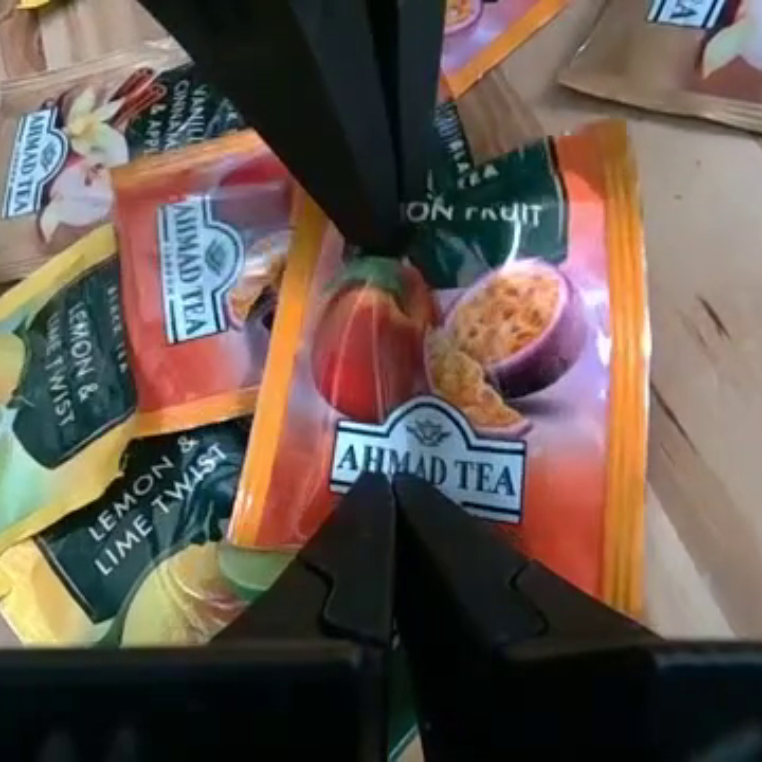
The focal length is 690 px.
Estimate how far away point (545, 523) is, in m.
0.097
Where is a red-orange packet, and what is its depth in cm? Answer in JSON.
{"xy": [456, 367], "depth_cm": 10.7}
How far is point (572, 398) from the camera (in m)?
0.100
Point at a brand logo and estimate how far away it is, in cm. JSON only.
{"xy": [428, 445], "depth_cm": 10.6}
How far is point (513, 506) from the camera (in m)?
0.099
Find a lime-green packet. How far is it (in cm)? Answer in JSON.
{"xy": [9, 426], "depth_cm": 13.9}
